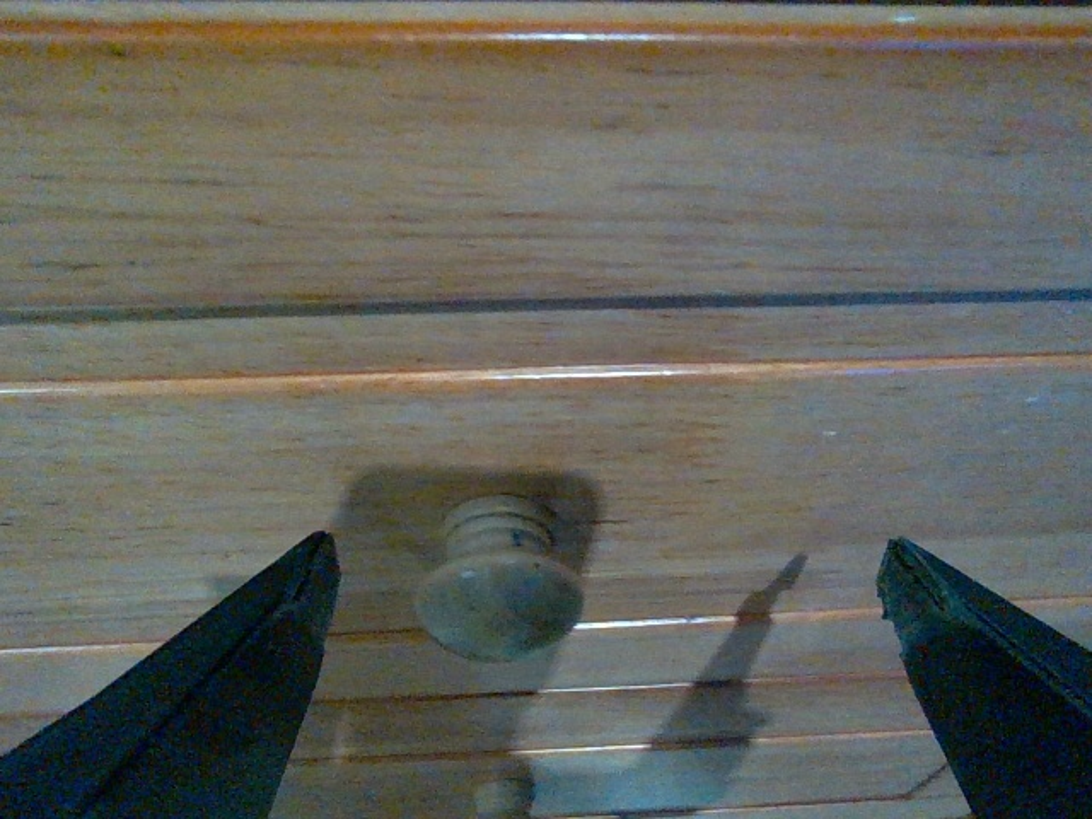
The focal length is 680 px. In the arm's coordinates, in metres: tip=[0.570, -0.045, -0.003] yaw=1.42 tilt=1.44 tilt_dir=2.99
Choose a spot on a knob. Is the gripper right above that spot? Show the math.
Knob: pixel (499, 591)
Going straight down, the gripper lands at: (605, 562)
Error right in the image ≈ -0.016 m
Error up in the image ≈ -0.007 m
Image right, in the arm's axes = (cos(yaw), sin(yaw)) = (cos(1.42), sin(1.42)) = (0.150, 0.989)
Image up, in the arm's axes = (-sin(yaw), cos(yaw)) = (-0.989, 0.150)
Move = error right × image right + error up × image up = -0.016 × (0.150, 0.989) + (-0.007) × (-0.989, 0.150) = (0.005, -0.017) m
New position = tip + move = (0.570, -0.045) + (0.005, -0.017) = (0.575, -0.062) m
Length of the move = √(0.005² + (-0.017)²) = 0.018 m
Lined up (within 0.02 m)? 0.018 < 0.02, so yes
